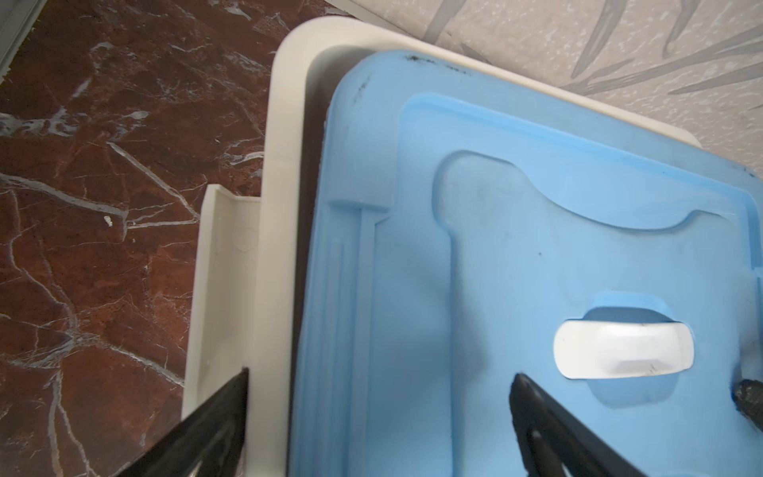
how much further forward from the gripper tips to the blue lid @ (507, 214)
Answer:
roughly 5.7 centimeters
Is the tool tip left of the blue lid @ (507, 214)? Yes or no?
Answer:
yes
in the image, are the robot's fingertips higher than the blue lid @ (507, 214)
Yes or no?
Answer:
no
